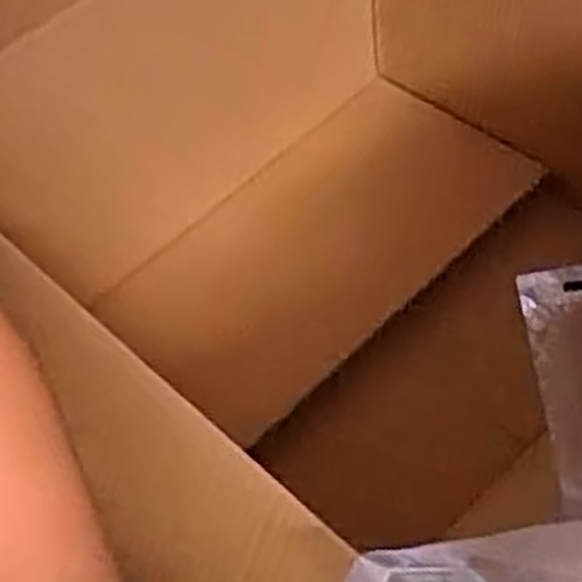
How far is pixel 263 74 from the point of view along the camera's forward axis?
47.15 inches

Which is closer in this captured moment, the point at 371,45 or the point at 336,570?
the point at 336,570

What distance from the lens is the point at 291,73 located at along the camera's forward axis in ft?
3.831

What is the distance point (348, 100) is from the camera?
1119mm

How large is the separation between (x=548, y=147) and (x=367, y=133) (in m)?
0.210

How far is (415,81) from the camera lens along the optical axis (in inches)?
41.73

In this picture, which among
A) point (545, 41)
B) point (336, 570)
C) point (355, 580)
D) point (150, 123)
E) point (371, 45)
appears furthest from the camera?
point (150, 123)

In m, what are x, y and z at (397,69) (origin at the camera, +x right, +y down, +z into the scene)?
(0.114, -0.231, 1.071)

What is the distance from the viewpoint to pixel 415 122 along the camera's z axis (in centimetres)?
106.1

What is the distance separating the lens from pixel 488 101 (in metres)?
0.998

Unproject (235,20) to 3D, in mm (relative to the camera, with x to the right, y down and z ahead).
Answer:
(-59, -301, 1171)

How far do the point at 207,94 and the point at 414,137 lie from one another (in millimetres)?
310

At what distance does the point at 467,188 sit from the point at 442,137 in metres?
0.059

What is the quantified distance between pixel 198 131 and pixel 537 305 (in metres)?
0.859

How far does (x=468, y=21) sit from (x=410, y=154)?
0.163 metres

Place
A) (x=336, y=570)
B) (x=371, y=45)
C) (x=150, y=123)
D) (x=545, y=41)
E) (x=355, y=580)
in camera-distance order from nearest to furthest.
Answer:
(x=355, y=580)
(x=336, y=570)
(x=545, y=41)
(x=371, y=45)
(x=150, y=123)

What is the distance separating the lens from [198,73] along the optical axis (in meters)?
1.247

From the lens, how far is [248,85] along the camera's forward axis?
1.216 metres

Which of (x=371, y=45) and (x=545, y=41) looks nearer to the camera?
(x=545, y=41)

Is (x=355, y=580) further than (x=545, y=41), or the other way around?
(x=545, y=41)

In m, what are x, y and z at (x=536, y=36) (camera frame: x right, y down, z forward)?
(0.221, -0.227, 0.903)

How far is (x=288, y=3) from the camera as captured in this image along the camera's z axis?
1.111 m

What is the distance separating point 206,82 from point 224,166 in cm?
10.8
